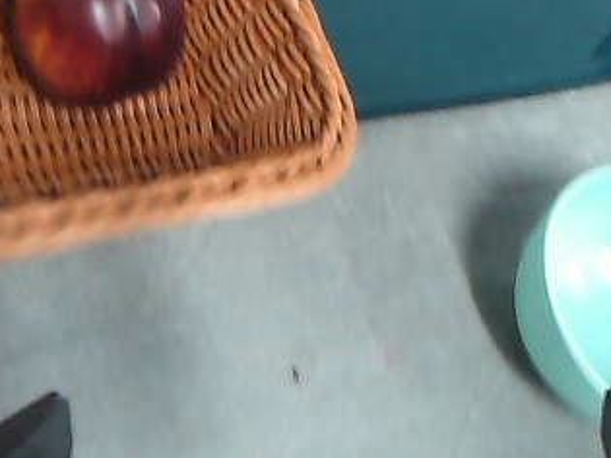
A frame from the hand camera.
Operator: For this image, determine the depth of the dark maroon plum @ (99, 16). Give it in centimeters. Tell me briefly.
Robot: 30.6 cm from the camera.
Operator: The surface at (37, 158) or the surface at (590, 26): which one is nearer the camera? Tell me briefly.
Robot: The surface at (37, 158), by the look of it.
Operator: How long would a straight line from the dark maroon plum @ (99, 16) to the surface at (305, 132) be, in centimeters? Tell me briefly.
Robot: Just about 8.6 cm.
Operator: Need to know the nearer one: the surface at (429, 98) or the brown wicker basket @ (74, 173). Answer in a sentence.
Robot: The brown wicker basket @ (74, 173) is nearer the lens.
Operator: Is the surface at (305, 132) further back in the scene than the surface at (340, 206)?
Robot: No.
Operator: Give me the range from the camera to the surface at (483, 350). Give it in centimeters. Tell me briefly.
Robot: Somewhere near 39.7 cm.
